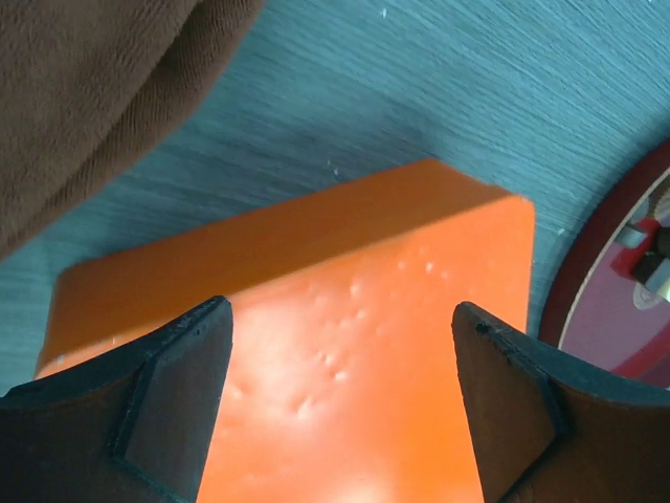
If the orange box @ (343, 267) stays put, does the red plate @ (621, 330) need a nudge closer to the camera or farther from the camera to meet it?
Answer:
closer
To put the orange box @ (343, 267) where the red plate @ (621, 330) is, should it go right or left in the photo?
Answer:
right
